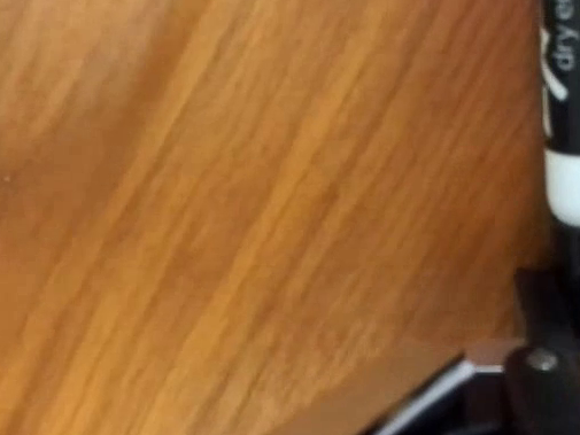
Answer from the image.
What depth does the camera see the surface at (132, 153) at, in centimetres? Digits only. 17.2
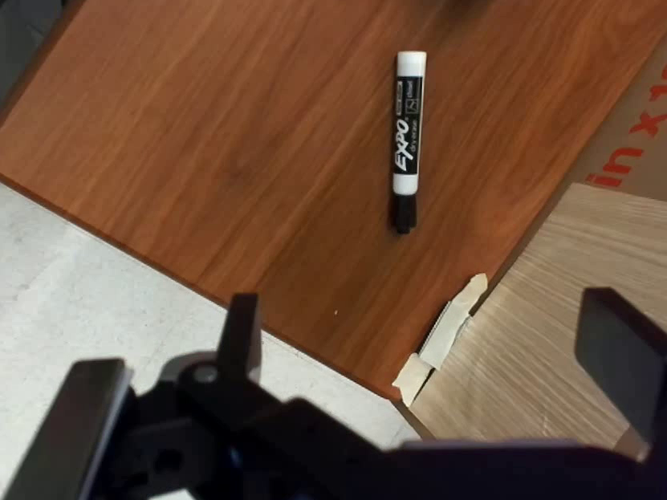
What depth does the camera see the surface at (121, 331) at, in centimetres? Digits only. 109.3
